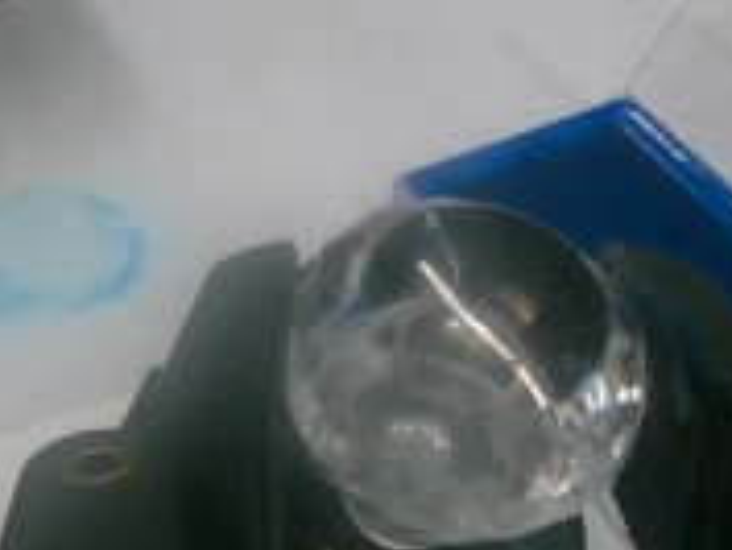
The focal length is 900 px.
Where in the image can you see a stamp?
[452,365]

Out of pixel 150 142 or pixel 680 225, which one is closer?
pixel 680 225

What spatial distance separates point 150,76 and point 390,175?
8.6 centimetres

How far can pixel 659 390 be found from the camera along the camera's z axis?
0.282 ft

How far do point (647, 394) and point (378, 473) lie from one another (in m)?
0.028

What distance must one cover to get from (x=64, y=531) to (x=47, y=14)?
281mm

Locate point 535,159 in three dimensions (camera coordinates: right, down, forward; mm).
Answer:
(49, -34, 262)

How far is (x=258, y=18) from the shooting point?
0.318 m

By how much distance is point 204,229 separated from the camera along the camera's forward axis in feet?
0.828

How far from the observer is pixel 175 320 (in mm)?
231

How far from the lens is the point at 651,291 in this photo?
0.092 meters

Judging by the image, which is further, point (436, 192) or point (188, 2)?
point (188, 2)

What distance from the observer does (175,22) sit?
31.2 cm

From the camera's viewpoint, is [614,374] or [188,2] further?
[188,2]

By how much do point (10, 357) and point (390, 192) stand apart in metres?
0.115

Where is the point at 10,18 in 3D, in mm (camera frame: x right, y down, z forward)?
(-119, -86, 304)

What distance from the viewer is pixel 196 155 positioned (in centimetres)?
27.1

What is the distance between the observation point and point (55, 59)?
29.3 cm
